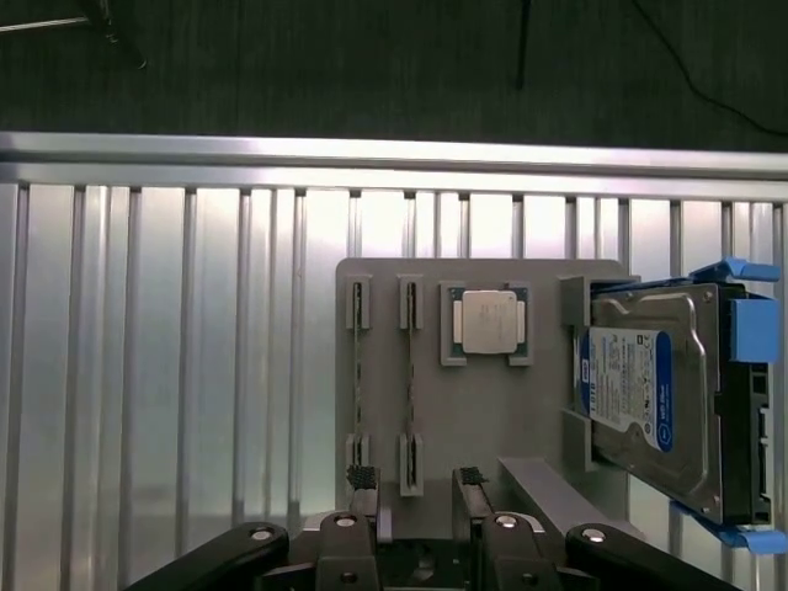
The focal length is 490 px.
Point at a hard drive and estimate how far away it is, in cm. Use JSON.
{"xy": [674, 409], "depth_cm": 22.7}
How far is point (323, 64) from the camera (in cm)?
120.7
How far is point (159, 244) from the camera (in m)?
0.348
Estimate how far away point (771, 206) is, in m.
0.366
